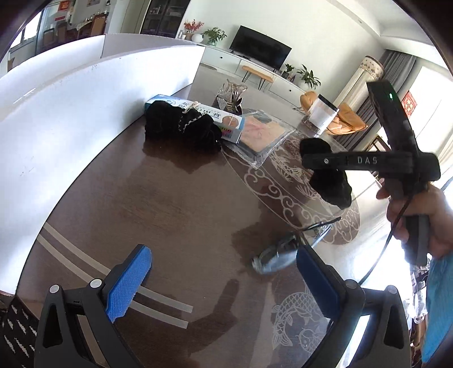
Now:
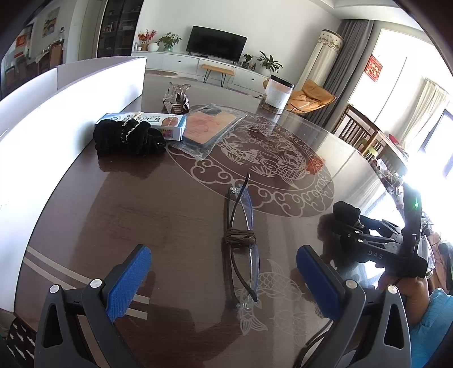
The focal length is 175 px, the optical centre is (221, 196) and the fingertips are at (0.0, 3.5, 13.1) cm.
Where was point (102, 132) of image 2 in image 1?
[158, 113]
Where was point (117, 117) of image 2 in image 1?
[171, 101]
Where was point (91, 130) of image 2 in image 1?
[142, 108]
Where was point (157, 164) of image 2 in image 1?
[207, 161]
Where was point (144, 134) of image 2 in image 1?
[206, 128]
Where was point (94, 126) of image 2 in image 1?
[145, 105]
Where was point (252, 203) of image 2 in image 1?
[297, 223]
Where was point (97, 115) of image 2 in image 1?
[147, 94]
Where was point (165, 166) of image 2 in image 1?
[215, 165]
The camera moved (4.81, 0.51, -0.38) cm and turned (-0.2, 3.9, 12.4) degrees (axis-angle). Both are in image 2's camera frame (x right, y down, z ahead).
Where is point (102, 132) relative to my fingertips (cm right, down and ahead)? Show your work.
Same point in image 1: (158, 113)
Lens distortion: too large to triangulate
Depth ≈ 17.7 cm
Right of the camera ≈ -15.6 cm
Down from the camera ≈ -8.4 cm
From the fingertips = (right, down, depth) - fingertips = (-15.6, -8.4, 17.7) - (0.0, 3.5, 13.1) = (-15.6, -11.9, 4.6) cm
Between the fingers? no
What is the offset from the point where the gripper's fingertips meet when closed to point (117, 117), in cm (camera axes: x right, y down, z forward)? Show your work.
Same point in image 1: (171, 101)
Lens distortion: too large to triangulate
Depth ≈ 21.7 cm
Right of the camera ≈ -16.4 cm
Down from the camera ≈ -12.5 cm
From the fingertips = (right, down, depth) - fingertips = (-16.4, -12.5, 21.7) - (0.0, 3.5, 13.1) = (-16.4, -16.0, 8.6) cm
Between the fingers? no
